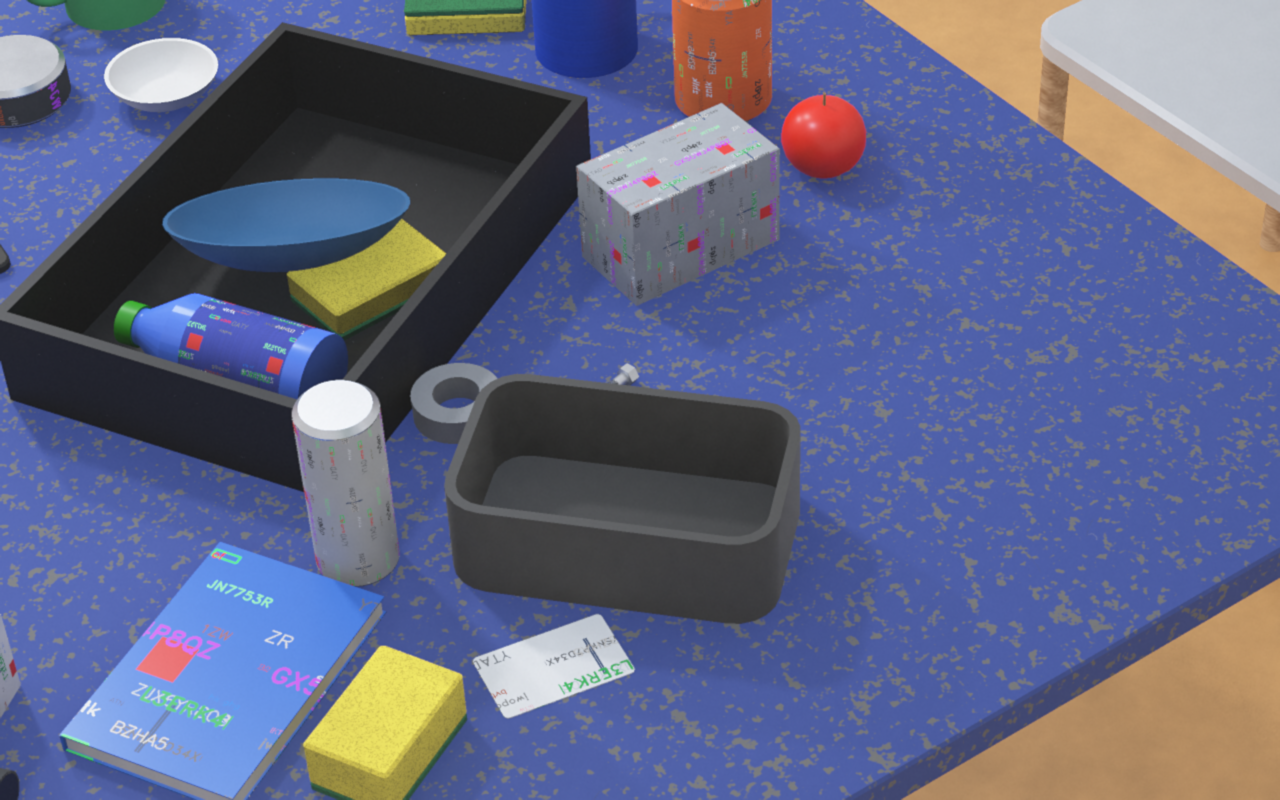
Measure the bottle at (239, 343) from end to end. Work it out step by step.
Real size ≈ 16.4 cm
Opposite edges: (121, 308), (345, 375)
Size in the image = sqrt((345 - 121)^2 + (375 - 308)^2) = 234 px
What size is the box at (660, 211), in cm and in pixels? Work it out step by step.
Real size ≈ 15.5 cm
Opposite edges: (581, 246), (779, 160)
Size in the image = sqrt((779 - 581)^2 + (246 - 160)^2) = 216 px
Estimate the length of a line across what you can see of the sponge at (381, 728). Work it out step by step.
Real size ≈ 6.6 cm
Opposite edges: (340, 698), (432, 765)
Size in the image = sqrt((432 - 340)^2 + (765 - 698)^2) = 114 px
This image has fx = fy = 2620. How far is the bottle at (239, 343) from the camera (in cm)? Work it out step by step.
Distance = focal length * real size / size in the image = 2620 * 16.4 / 234 = 183.6 cm
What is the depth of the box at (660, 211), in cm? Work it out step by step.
Distance = focal length * real size / size in the image = 2620 * 15.5 / 216 = 188.0 cm
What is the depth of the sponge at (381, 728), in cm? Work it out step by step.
Distance = focal length * real size / size in the image = 2620 * 6.6 / 114 = 151.7 cm
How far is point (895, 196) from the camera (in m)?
1.933
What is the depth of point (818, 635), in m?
1.606
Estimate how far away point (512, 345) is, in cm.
182.1
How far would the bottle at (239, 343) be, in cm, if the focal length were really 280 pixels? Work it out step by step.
Distance = focal length * real size / size in the image = 280 * 16.4 / 234 = 19.6 cm
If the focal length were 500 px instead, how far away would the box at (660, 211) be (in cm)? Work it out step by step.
Distance = focal length * real size / size in the image = 500 * 15.5 / 216 = 35.9 cm
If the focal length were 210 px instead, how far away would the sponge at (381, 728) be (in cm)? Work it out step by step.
Distance = focal length * real size / size in the image = 210 * 6.6 / 114 = 12.2 cm
